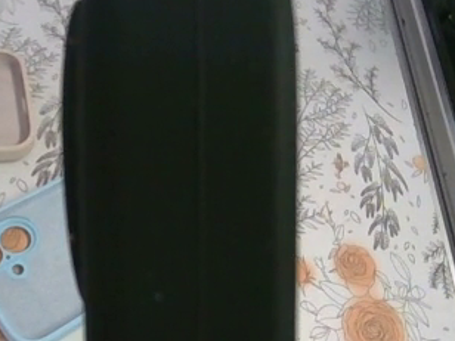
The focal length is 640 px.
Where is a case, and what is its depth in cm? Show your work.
Pixel: (12, 250)
Edge pixels: (1, 208), (66, 333)
Size in the image = √((66 - 1)² + (333 - 208)²) = 141 px
True size ≈ 7.7 cm
Depth = focal length · true size / size in the image = 640 · 7.7 / 141 = 35.0 cm
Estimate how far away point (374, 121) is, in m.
0.443
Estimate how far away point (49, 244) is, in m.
0.346
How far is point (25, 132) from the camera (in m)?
0.373
